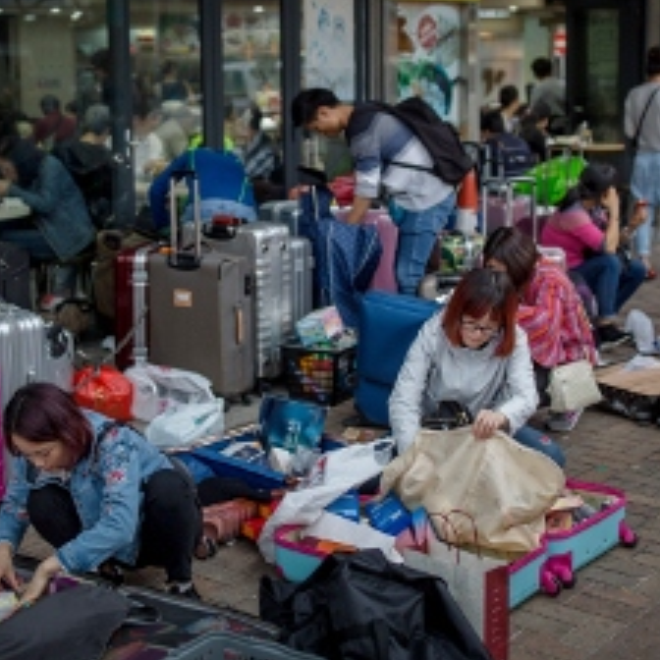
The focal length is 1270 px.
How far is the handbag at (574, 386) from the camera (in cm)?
619.9
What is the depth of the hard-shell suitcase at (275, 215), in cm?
865.6
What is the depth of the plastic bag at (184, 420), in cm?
627.7
